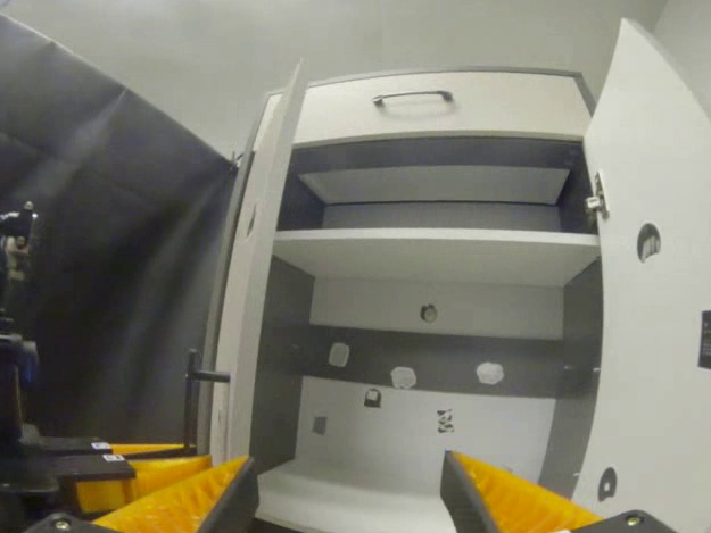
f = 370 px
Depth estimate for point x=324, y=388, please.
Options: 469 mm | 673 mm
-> 673 mm
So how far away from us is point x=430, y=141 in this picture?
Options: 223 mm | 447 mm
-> 447 mm
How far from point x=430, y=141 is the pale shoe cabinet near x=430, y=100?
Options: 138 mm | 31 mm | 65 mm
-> 65 mm
